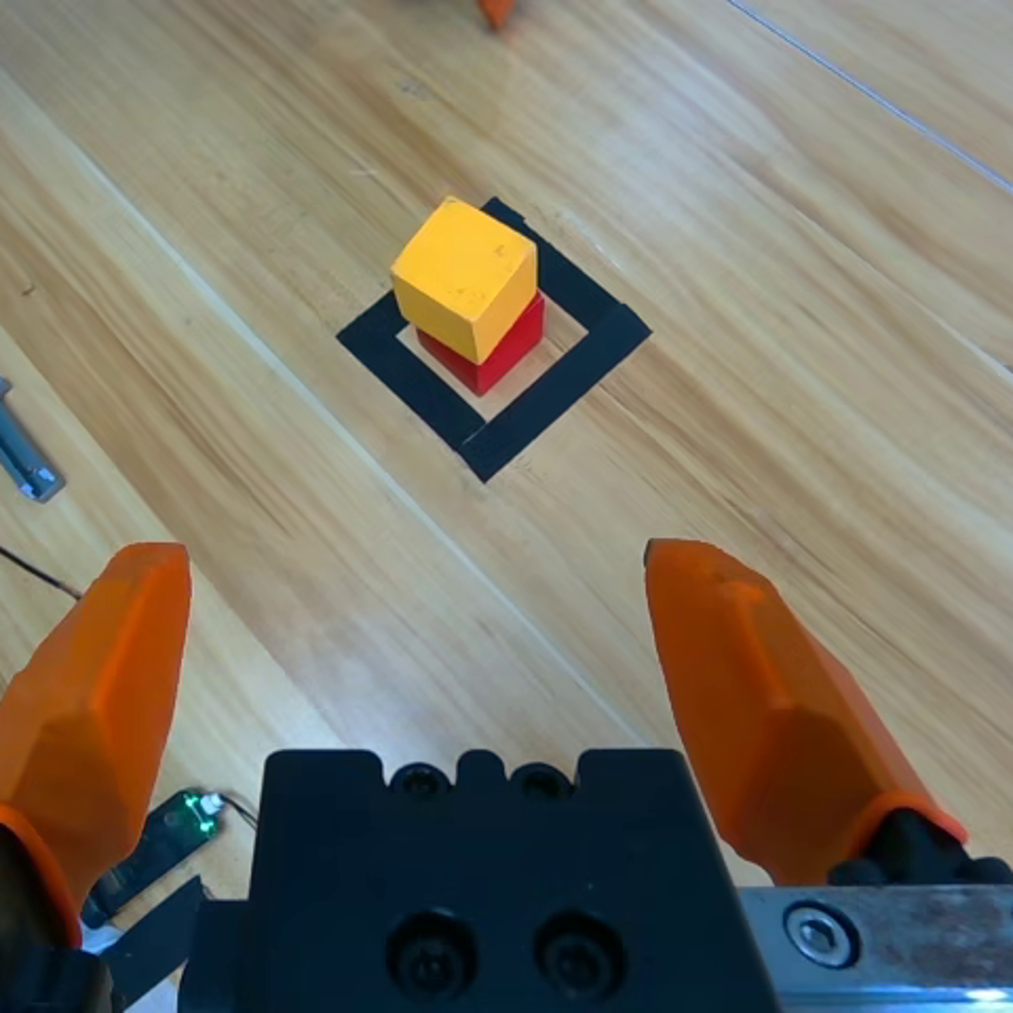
check: width of the yellow cube located at column 463, row 279 < 12 cm? Yes
Give the depth of the yellow cube located at column 463, row 279 relative to the camera. Roughly 30.3 cm
